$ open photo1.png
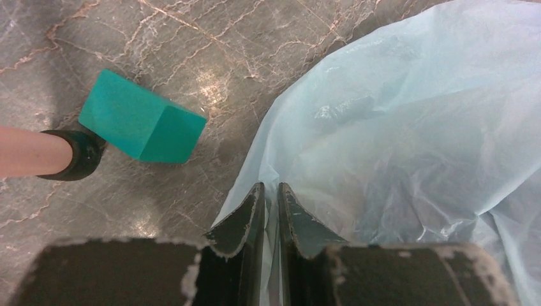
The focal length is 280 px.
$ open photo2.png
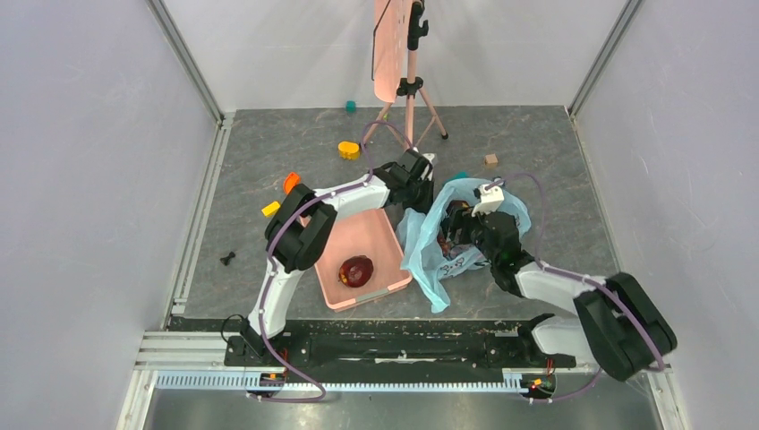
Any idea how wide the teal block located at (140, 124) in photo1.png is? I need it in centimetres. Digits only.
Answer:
2.6
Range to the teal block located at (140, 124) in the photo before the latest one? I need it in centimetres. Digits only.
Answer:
10.8
